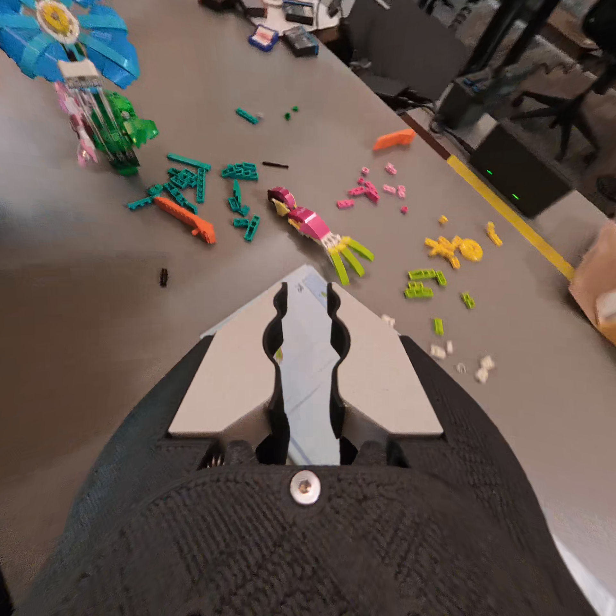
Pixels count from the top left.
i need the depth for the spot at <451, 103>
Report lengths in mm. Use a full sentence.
The scene depth at the spot at <451, 103> is 400 mm.
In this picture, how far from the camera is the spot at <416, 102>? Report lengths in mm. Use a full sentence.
Measured from the camera, the spot at <416, 102> is 461 mm away.
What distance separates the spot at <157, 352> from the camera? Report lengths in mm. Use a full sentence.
The estimated depth of the spot at <157, 352> from the camera is 218 mm.
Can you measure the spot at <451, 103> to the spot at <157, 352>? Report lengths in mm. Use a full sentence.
The spot at <451, 103> and the spot at <157, 352> are 528 mm apart.
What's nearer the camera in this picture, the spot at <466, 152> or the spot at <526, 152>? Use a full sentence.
Weighing the spot at <466, 152> against the spot at <526, 152> for camera distance, the nearer is the spot at <526, 152>.
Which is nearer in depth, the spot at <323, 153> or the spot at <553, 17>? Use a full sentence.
From the camera's viewpoint, the closer of the spot at <323, 153> and the spot at <553, 17> is the spot at <323, 153>.
